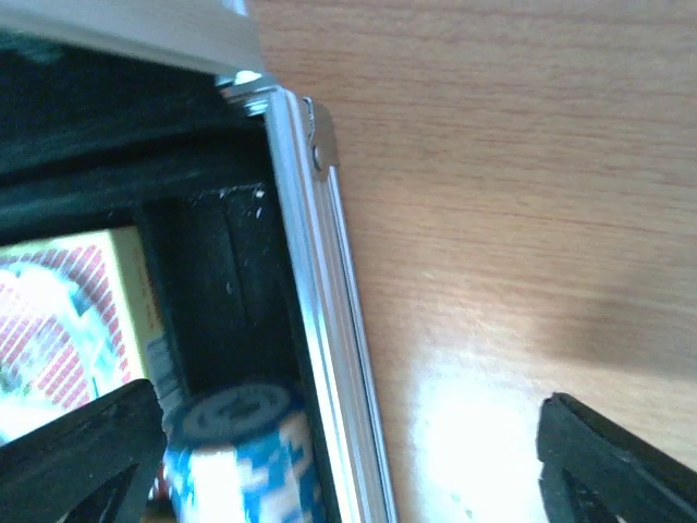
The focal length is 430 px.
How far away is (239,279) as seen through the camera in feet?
0.404

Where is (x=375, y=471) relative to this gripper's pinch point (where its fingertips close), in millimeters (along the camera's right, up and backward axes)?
(5, -22, -13)

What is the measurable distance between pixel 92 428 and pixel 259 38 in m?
0.101

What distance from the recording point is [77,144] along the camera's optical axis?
3.62 inches

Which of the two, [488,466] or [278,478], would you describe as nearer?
[278,478]

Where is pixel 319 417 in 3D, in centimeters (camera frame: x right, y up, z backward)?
(-0.6, -3.6, -9.6)

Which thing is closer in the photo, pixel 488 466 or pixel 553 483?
pixel 553 483

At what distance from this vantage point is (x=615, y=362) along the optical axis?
10.5 centimetres

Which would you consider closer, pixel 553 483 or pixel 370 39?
pixel 553 483

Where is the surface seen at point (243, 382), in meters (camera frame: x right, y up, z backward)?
(-0.030, -0.036, -0.123)

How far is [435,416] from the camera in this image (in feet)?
0.404

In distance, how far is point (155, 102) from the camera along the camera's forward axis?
0.273 feet

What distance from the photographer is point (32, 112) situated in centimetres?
9.1

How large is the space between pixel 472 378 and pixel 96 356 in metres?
0.102

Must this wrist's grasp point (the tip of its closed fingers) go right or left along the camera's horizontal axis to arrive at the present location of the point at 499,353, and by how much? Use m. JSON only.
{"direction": "right", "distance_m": 0.039}

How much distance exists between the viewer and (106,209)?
0.108 m

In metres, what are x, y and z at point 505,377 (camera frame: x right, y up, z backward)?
(0.042, -0.032, -0.114)

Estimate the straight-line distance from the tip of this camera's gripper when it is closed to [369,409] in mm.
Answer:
28

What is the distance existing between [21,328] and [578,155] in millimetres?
153

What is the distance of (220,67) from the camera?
0.073 metres

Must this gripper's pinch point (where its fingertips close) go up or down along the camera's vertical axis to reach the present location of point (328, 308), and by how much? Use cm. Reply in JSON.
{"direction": "up", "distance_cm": 2.2}

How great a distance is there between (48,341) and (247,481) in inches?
2.73

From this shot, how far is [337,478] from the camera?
3.84 inches

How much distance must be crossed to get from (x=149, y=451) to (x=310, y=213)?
60 mm

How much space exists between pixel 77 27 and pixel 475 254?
92 mm
